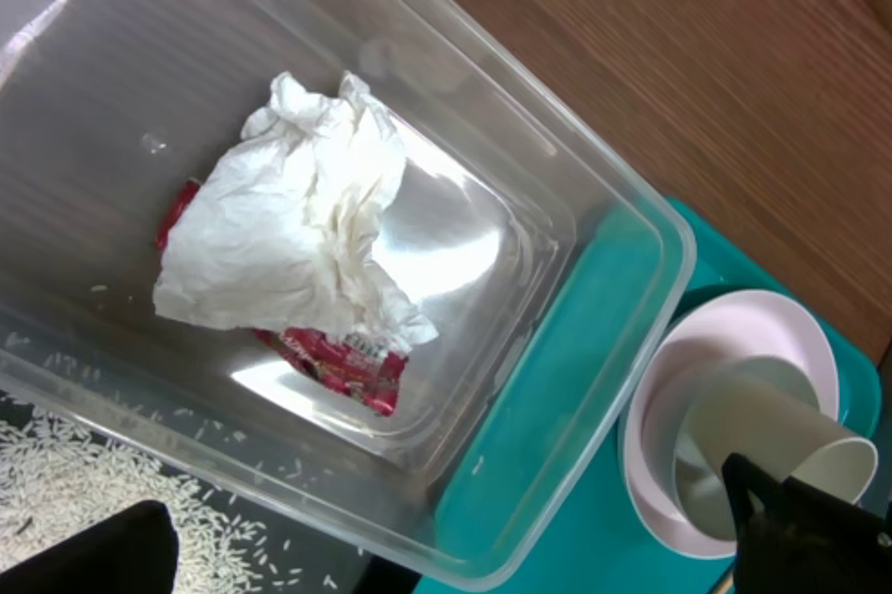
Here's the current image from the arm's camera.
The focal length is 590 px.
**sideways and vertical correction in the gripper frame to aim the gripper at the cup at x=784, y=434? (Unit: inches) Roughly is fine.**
right 7 inches, then down 4 inches

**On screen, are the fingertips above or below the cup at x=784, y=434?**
below

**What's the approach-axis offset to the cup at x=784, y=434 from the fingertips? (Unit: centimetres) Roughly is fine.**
17 centimetres

